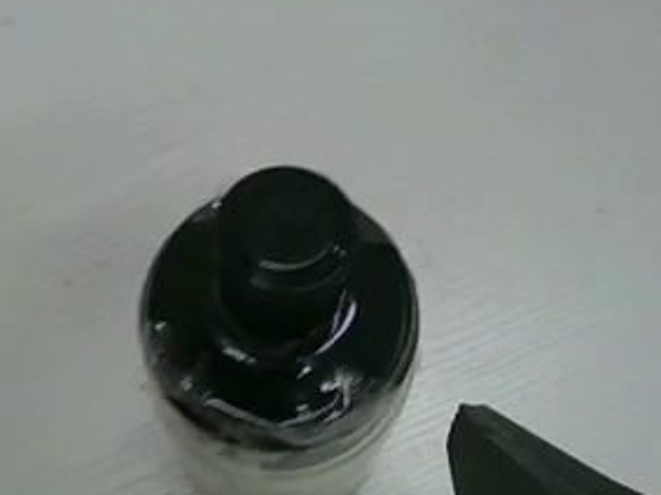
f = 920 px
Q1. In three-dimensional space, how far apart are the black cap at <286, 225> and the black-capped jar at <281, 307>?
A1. About 0.015 meters

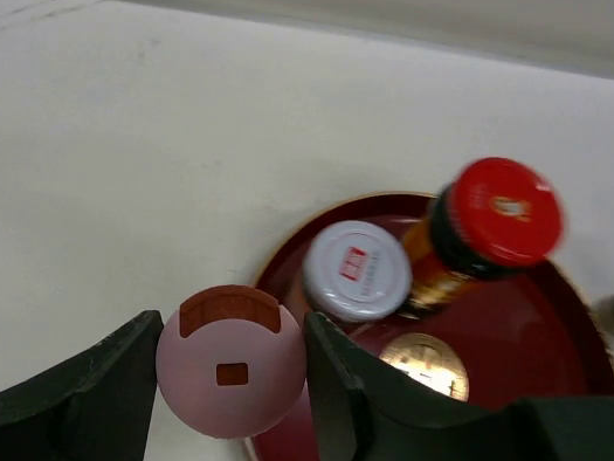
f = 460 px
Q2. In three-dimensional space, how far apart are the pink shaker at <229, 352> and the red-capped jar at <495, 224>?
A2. About 0.184 meters

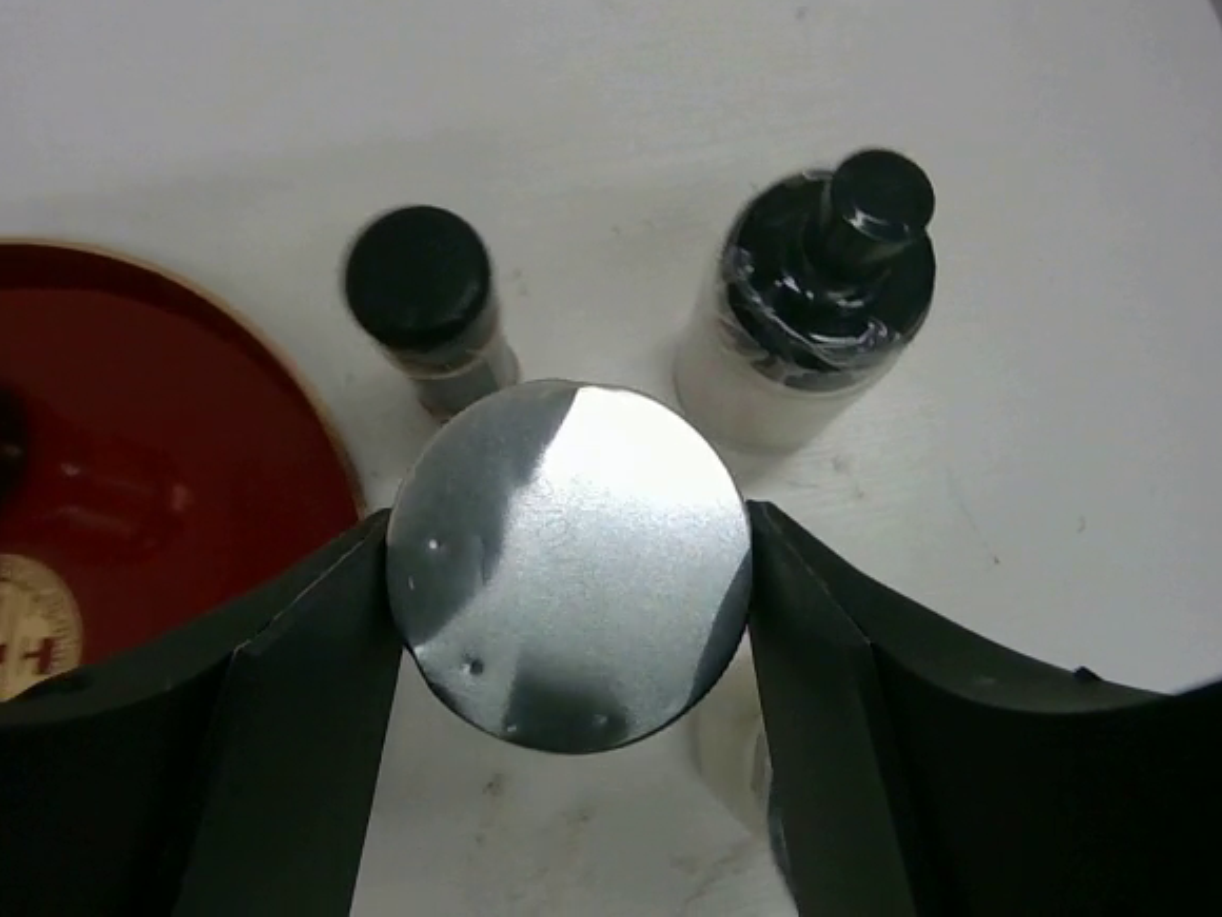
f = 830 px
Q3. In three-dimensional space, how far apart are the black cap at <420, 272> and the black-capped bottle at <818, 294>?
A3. About 0.106 meters

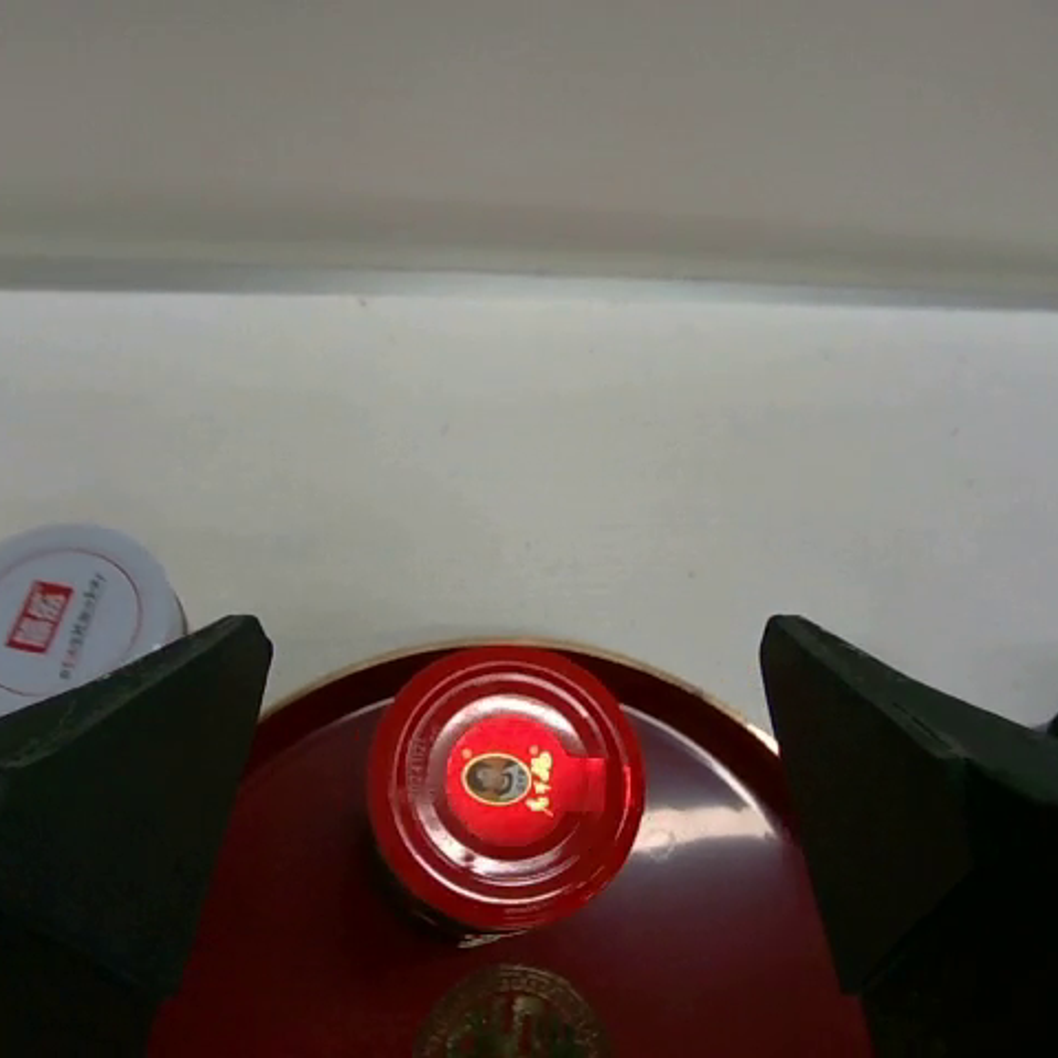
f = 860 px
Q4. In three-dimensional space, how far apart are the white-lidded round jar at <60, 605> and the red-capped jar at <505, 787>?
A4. About 0.141 meters

